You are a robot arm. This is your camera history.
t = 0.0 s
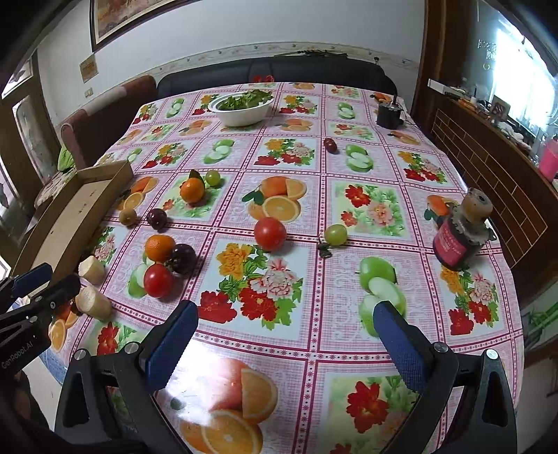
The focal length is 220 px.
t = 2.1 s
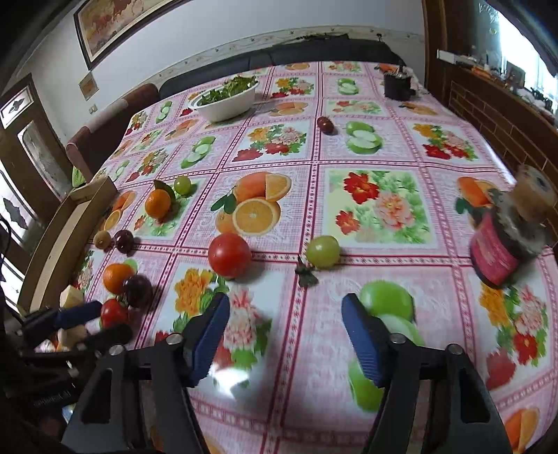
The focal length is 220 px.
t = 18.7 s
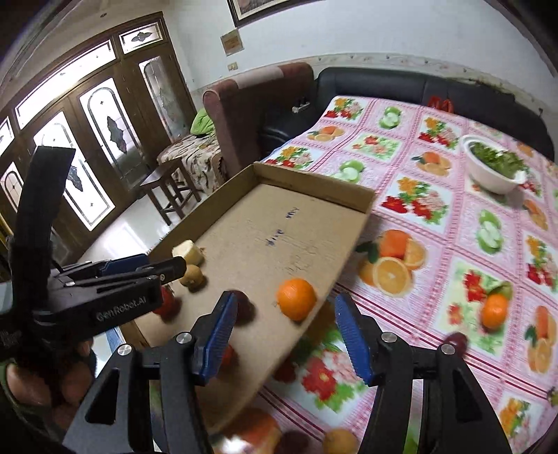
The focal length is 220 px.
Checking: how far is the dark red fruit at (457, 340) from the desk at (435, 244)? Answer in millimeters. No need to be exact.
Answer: about 125 millimetres
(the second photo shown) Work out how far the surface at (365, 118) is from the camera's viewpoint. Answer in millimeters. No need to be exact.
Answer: about 274 millimetres
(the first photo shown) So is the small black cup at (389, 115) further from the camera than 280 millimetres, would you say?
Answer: yes
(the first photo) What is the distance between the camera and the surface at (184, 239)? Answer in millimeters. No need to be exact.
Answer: about 234 millimetres
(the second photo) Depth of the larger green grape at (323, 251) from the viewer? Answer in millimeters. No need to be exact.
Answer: about 142 millimetres
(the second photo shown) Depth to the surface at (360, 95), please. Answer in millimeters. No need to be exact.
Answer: about 352 millimetres
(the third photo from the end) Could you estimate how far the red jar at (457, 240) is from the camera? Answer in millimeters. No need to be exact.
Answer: about 171 millimetres
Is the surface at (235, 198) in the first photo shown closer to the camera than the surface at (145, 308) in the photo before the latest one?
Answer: no
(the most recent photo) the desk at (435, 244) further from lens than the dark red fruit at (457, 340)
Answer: yes
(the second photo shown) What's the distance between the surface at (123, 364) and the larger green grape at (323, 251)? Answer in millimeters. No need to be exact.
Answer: about 130 millimetres
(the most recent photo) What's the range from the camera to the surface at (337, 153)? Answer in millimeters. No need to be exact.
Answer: about 375 millimetres
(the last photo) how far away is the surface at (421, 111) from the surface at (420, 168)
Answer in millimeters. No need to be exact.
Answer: about 214 millimetres
